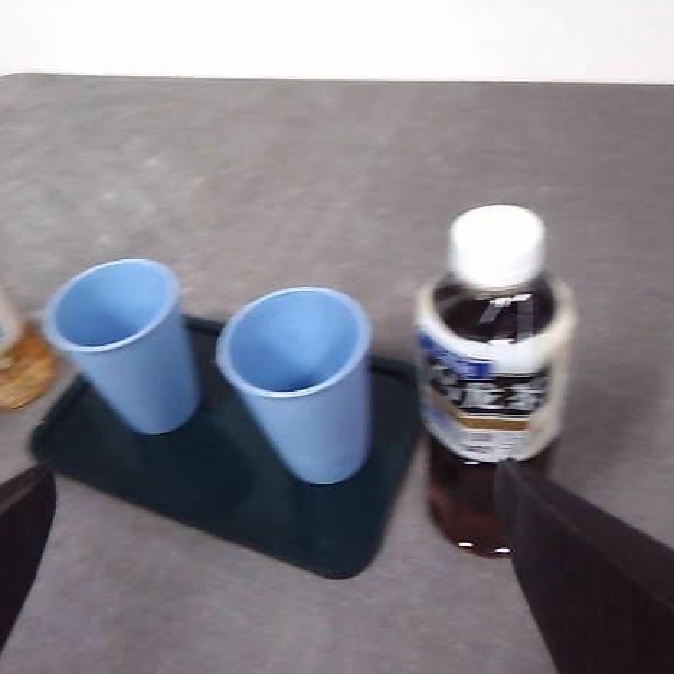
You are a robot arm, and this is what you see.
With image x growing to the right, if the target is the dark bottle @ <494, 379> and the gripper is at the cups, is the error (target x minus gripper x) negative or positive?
Positive.
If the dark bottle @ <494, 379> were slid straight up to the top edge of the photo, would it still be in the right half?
Yes.
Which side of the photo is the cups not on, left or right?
Right.
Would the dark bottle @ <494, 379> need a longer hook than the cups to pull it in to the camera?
No.
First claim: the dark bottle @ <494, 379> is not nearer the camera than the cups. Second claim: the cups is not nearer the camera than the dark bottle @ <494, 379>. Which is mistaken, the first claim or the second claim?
The first claim.
